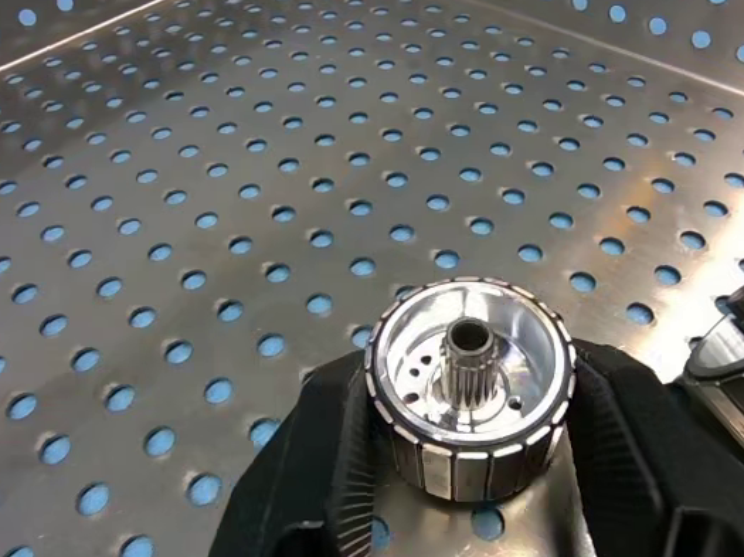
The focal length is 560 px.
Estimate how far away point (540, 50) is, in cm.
21.7
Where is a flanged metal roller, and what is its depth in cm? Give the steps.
Pixel: (471, 359)
Edge pixels: (370, 389), (573, 389)
Size in pixels = 573 - 370 = 203 px
True size: about 3.7 cm
Distance from the camera = focal length * true size / size in pixels = 560 * 3.7 / 203 = 10.2 cm
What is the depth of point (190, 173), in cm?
17.4
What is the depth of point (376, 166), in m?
0.17
